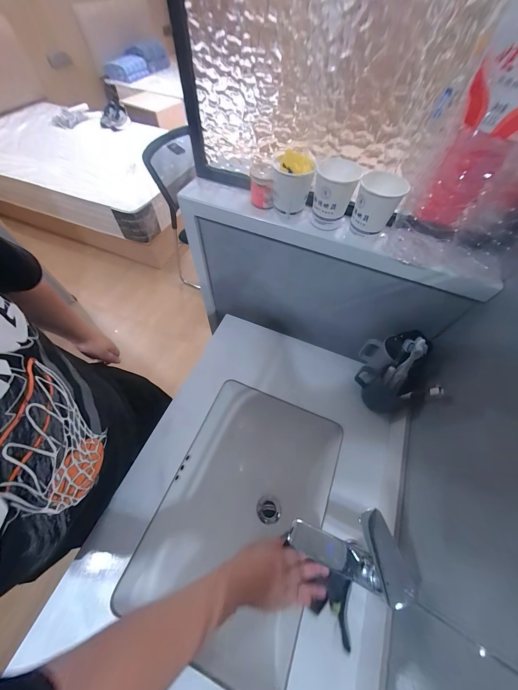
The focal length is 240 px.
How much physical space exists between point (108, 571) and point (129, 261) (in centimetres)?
201.0

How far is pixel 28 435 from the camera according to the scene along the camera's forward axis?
0.22 meters

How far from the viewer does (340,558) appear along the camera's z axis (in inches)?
12.80

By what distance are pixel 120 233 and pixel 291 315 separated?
1.49 meters

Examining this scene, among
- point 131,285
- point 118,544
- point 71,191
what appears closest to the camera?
point 118,544

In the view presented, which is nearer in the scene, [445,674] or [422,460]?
[422,460]

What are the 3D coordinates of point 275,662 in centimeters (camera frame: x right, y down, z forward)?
(2.8, 54.0, 40.3)

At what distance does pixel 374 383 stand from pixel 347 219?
35.4cm

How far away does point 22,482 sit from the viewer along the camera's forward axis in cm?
22.9

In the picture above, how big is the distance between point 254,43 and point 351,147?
196 millimetres

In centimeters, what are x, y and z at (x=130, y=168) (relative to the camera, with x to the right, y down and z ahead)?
(-82.7, -113.3, 152.5)

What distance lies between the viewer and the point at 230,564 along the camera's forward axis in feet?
1.20

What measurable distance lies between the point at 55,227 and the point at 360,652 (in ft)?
8.58

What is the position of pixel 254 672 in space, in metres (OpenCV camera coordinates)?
(-0.007, 0.522, 0.379)

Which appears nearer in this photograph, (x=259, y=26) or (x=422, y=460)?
(x=259, y=26)

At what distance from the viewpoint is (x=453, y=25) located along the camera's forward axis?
0.785 feet

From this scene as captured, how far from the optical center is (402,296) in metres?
0.47

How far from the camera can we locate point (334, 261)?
0.46 metres

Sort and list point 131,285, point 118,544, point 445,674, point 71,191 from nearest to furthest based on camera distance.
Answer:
point 118,544
point 445,674
point 71,191
point 131,285

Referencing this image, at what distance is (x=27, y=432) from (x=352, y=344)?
0.65 m

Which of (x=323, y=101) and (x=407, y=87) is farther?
(x=323, y=101)

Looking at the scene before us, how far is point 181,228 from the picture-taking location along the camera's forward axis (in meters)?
1.46

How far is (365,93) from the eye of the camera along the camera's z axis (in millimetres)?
319
